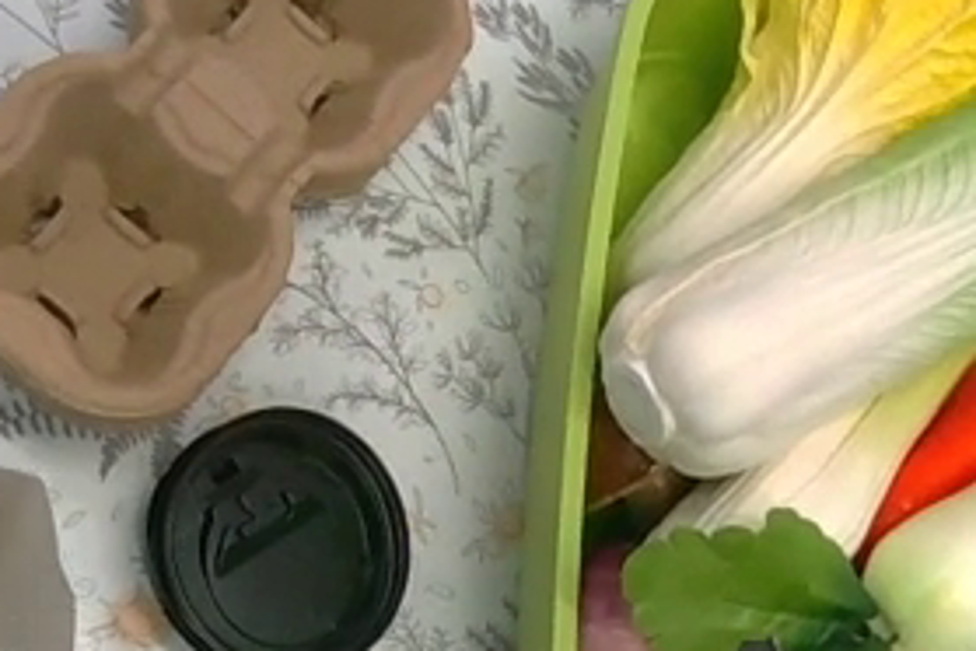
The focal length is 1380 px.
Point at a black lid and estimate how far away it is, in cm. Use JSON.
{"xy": [274, 519], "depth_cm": 47.7}
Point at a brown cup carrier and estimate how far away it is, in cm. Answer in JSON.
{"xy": [103, 232], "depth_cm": 47.2}
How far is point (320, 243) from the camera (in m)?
0.525
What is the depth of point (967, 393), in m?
0.512
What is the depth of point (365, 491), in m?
0.491
